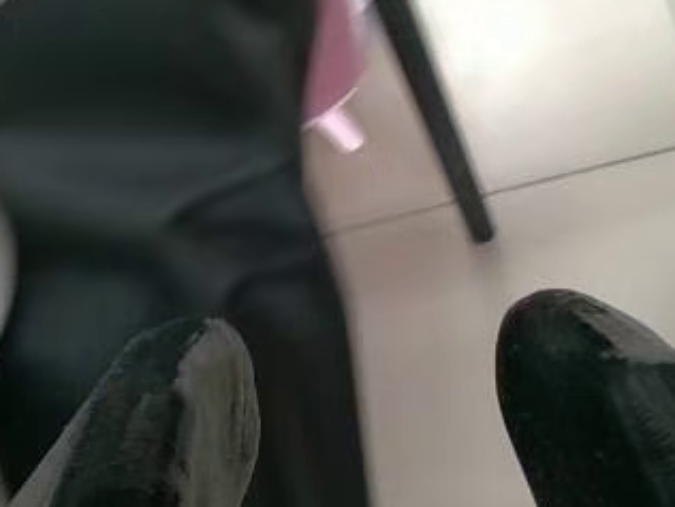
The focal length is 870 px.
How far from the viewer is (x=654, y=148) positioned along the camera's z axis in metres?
0.879

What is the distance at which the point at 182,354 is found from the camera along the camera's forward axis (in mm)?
82

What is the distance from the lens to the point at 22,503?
0.218ft

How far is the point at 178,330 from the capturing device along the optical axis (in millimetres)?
88

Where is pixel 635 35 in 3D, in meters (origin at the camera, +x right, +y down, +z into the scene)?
(0.310, -0.227, 0.922)

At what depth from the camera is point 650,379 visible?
2.87 inches

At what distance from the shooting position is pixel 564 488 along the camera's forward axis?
0.265 feet

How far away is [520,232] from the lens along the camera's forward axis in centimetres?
87.1

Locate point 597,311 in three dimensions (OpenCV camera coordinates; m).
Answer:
(0.027, 0.006, 0.092)

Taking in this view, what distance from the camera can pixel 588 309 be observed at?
93 mm

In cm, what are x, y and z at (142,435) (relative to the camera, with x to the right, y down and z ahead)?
(-1.6, 1.5, 6.9)

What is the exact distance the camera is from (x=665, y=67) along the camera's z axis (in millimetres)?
902
